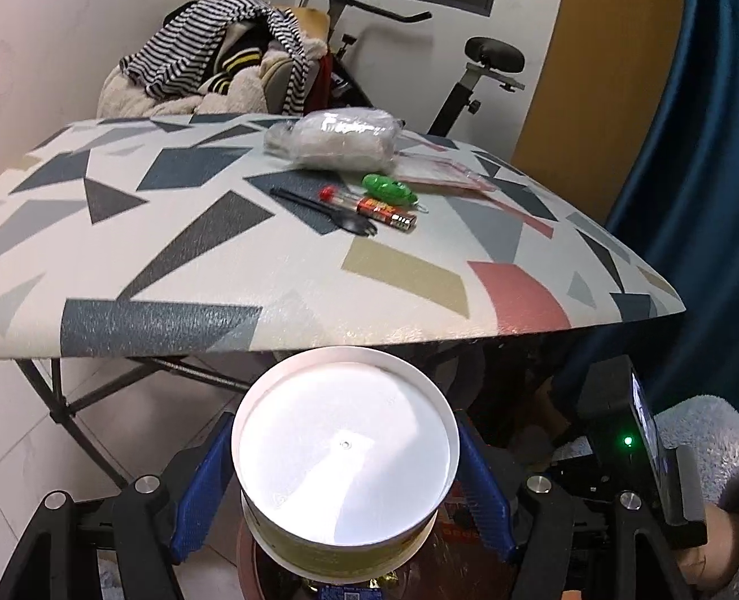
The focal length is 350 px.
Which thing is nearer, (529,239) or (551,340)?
(529,239)

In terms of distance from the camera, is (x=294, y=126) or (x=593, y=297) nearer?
(x=593, y=297)

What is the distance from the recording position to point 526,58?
1.00 metres

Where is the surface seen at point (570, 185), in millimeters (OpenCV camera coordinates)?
(497, -288, 720)

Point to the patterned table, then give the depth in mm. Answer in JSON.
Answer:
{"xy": [147, 264], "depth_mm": 182}

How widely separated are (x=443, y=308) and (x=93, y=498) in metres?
0.67

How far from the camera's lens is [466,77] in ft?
3.11

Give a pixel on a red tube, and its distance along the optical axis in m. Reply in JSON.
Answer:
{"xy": [372, 207], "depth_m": 0.282}

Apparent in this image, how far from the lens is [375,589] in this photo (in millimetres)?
320

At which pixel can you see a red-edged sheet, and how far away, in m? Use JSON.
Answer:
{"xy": [446, 173], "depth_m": 0.412}

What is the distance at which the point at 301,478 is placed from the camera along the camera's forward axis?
3.35 inches

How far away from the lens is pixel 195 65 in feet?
2.25

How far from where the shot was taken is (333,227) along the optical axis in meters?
0.26

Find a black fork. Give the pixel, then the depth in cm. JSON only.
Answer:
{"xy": [327, 210], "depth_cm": 27.6}

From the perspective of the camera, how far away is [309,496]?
0.08 metres

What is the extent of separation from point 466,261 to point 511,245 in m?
0.08

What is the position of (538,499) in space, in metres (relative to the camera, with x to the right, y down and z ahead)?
(0.042, 0.047, 0.066)

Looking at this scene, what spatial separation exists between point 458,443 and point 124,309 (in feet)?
0.56

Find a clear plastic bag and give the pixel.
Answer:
(339, 140)

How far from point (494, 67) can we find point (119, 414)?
1385mm

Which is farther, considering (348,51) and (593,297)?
(348,51)

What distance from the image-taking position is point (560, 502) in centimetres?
6.3
